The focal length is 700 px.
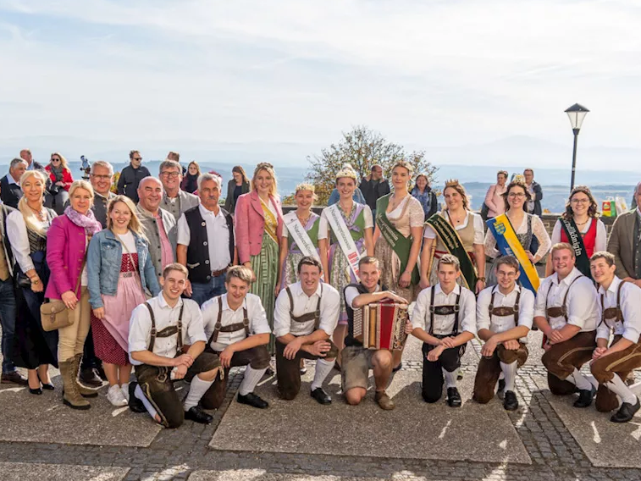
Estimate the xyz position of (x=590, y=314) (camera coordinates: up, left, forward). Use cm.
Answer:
(-59, -216, 557)

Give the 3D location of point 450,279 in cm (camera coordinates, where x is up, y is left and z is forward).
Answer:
(-32, -106, 573)

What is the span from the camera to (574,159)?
1546 cm

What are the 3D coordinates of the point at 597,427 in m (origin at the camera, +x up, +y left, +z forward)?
(-1.40, -2.08, 5.20)

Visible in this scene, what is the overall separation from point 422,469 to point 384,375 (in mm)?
1288

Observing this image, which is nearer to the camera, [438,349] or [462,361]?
[438,349]

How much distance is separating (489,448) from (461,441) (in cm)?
21

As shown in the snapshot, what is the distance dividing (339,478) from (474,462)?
37.2 inches

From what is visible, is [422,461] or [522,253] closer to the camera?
[422,461]

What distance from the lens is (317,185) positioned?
1172 inches

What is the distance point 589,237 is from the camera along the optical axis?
627 cm

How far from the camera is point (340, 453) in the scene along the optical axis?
4654 millimetres

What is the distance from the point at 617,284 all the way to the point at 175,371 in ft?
11.4

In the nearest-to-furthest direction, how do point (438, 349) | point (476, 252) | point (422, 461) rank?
point (422, 461) → point (438, 349) → point (476, 252)

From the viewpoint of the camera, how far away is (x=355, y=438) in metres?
4.92

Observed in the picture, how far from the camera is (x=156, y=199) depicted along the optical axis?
5.95 m

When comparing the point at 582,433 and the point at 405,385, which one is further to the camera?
the point at 405,385

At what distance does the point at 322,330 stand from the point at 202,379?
104 centimetres

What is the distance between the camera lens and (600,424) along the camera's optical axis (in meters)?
5.25

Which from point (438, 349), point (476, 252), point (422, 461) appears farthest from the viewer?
point (476, 252)

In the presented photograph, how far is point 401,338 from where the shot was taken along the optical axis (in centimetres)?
583

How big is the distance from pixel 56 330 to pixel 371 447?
2.71 metres

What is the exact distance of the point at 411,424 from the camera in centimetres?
520
